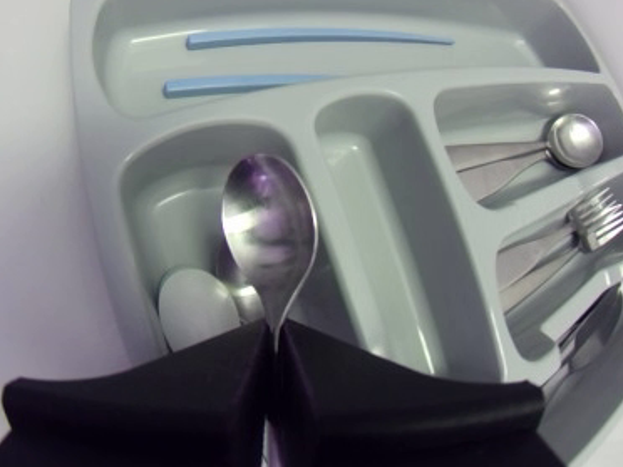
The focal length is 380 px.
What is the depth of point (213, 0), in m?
0.156
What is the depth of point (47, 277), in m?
0.125
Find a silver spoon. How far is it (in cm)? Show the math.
Pixel: (267, 215)
Edge pixels: (235, 262), (317, 229)
Size in the image = √((317 − 235)² + (262 − 229)²) = 88 px
Actual size ≈ 2.5 cm
Depth = focal length × actual size ÷ size in the image = 380 × 2.5 ÷ 88 = 10.8 cm
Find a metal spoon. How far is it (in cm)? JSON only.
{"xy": [489, 163], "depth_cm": 19.3}
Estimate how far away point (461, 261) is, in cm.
12.8
